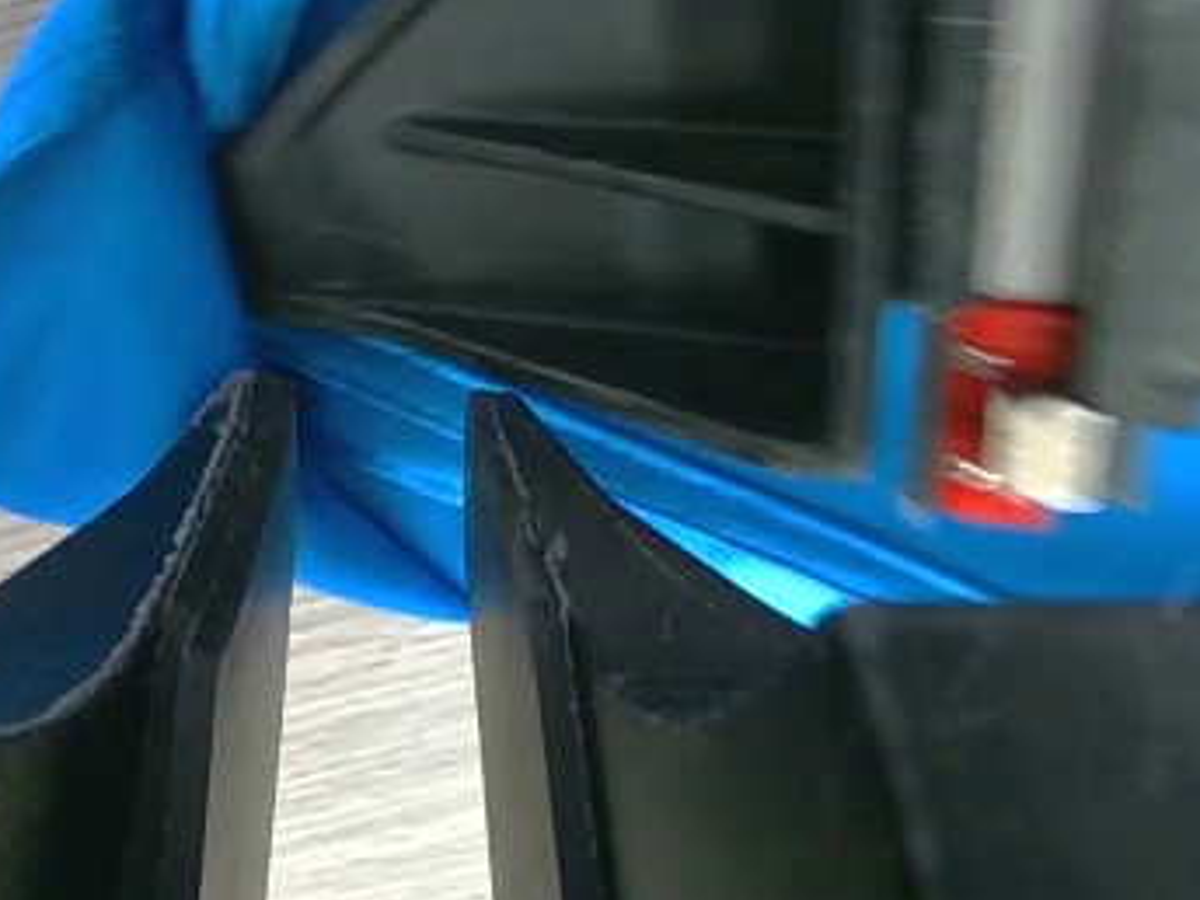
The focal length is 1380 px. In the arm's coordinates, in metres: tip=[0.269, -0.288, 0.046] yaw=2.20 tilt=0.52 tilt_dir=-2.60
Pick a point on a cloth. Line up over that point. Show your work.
Cloth: at (64, 312)
Spot straight below the gripper: (362, 299)
Gap right in the image ≈ -0.032 m
Gap up in the image ≈ 0.014 m
Image right, in the arm's axes = (cos(yaw), sin(yaw)) = (cos(2.20), sin(2.20)) = (-0.589, 0.808)
Image up, in the arm's axes = (-sin(yaw), cos(yaw)) = (-0.808, -0.589)
Move = gap right × image right + gap up × image up = -0.032 × (-0.589, 0.808) + 0.014 × (-0.808, -0.589) = (0.008, -0.034) m
Goal = tip + move = (0.269, -0.288) + (0.008, -0.034) = (0.277, -0.322) m
Distance to move = √(0.008² + (-0.034)²) = 0.035 m
Lined up before the move (within 0.02 m)? 0.035 ≥ 0.02, so no
